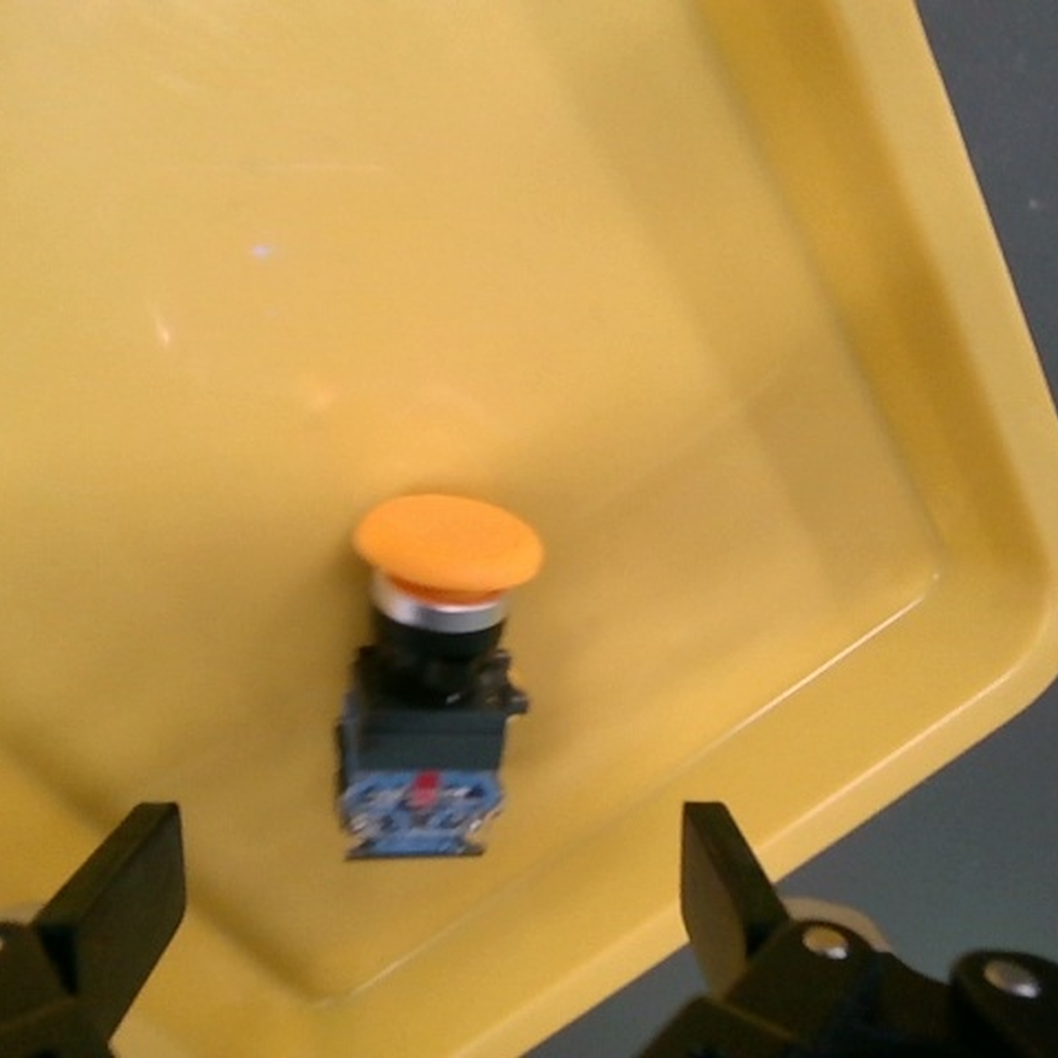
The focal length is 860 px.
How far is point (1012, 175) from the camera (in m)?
0.20
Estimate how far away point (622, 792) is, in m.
0.23
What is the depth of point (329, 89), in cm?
16.2
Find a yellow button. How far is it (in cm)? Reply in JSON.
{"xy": [452, 549], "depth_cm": 17.1}
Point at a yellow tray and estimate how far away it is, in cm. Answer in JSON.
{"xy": [148, 287], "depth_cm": 16.7}
